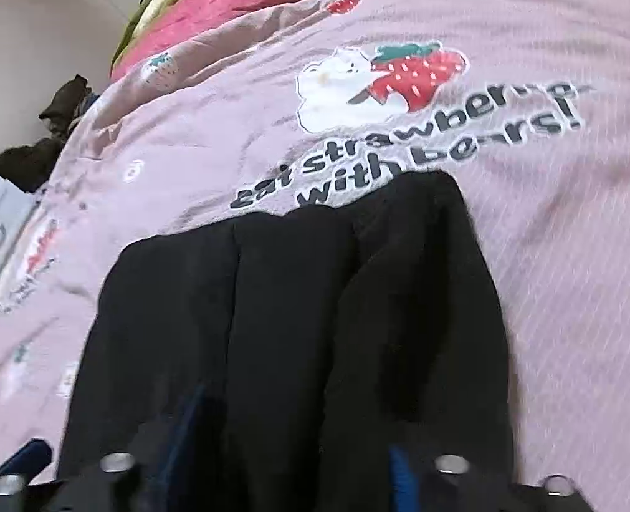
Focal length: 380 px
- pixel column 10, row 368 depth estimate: 34.6 cm.
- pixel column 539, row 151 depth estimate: 16.5 cm.
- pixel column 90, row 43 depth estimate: 227.5 cm.
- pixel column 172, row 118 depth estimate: 44.6 cm.
